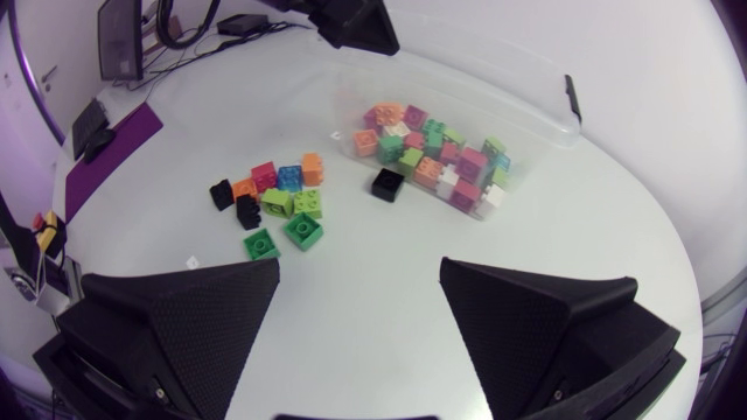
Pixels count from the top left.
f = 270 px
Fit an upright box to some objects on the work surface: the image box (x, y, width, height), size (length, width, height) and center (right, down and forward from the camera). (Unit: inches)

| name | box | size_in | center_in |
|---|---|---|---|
| black toy brick | [371, 168, 33, 35] | [1.5, 1.3, 0.8] | [0.7, -1.1, 13.3] |

